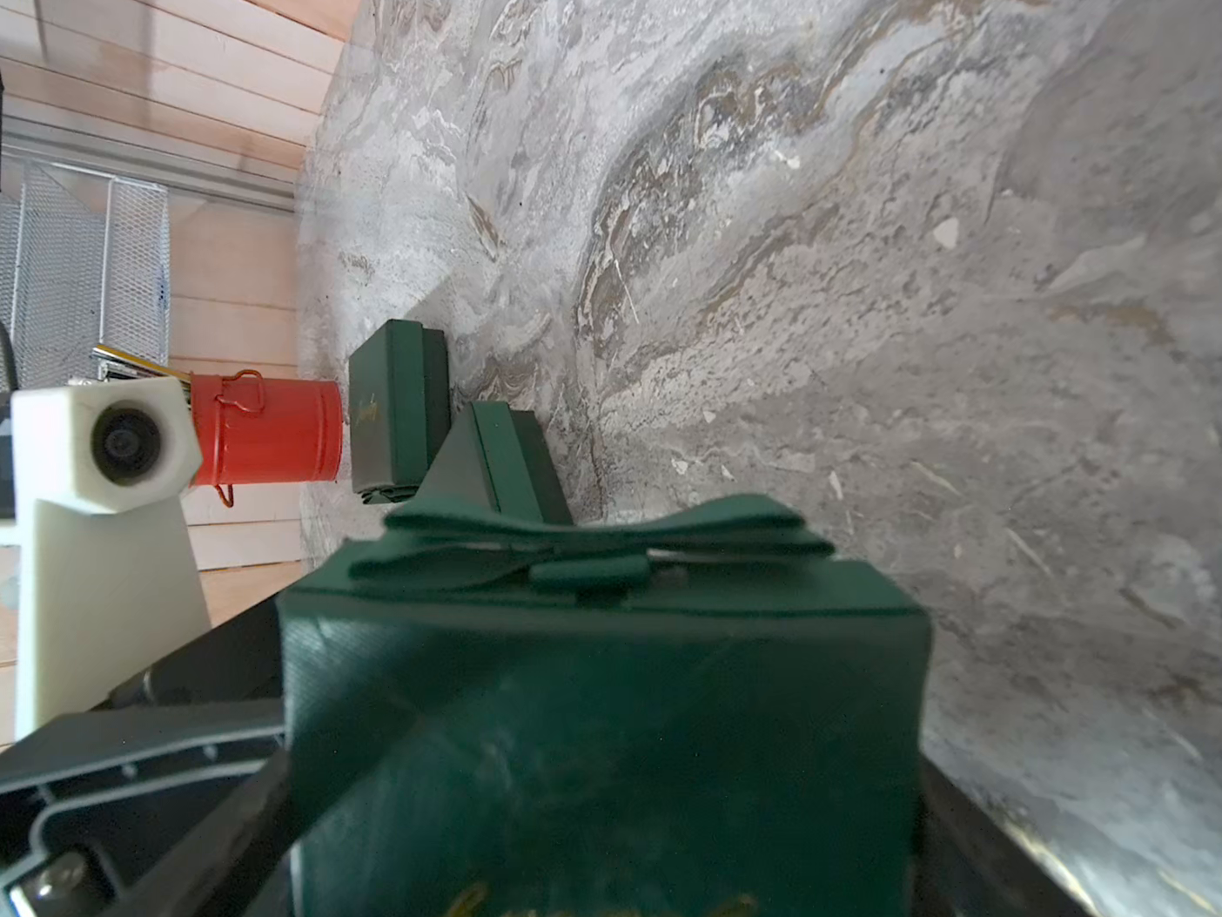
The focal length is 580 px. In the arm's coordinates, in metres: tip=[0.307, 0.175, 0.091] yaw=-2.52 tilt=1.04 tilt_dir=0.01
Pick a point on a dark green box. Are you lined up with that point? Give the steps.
Dark green box: at (399, 365)
Spot straight below the gripper: (603, 754)
Gap right in the picture: about -0.244 m
Gap up in the picture: about 0.090 m
Picture right, in the arm's axes = (cos(yaw), sin(yaw)) = (cos(-2.52), sin(-2.52)) = (-0.813, -0.582)
Picture up, in the arm's axes = (-sin(yaw), cos(yaw)) = (0.582, -0.813)
Move = gap right * picture right + gap up * picture up = -0.244 * (-0.813, -0.582) + 0.090 * (0.582, -0.813) = (0.251, 0.069) m
New position = tip + move = (0.307, 0.175) + (0.251, 0.069) = (0.558, 0.244) m
Length of the move = sqrt(0.251^2 + 0.069^2) = 0.260 m
Lined up (within 0.02 m)? 0.260 >= 0.02, so no
